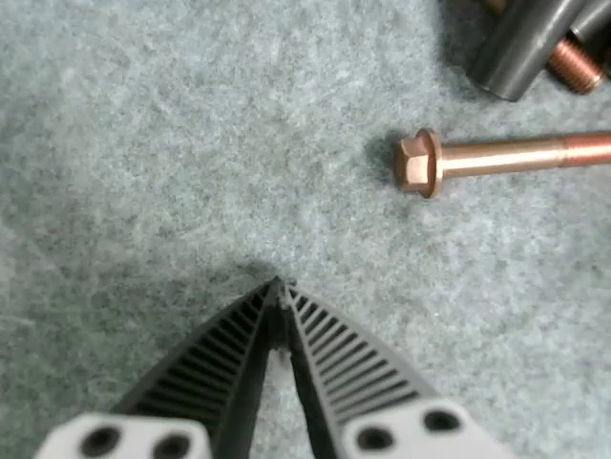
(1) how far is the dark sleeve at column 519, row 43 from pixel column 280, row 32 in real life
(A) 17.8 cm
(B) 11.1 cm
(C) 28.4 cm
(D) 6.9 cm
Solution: (D)
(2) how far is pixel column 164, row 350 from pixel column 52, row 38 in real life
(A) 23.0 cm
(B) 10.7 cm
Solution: (B)
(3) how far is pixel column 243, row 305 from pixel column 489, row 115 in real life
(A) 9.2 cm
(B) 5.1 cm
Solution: (A)
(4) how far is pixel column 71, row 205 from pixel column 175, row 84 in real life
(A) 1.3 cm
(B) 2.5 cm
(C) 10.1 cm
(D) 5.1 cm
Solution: (D)
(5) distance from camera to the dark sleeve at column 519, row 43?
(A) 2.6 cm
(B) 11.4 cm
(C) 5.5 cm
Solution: (B)
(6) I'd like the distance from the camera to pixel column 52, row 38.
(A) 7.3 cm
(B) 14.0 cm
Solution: (B)
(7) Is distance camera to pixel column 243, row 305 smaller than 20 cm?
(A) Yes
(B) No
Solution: (A)
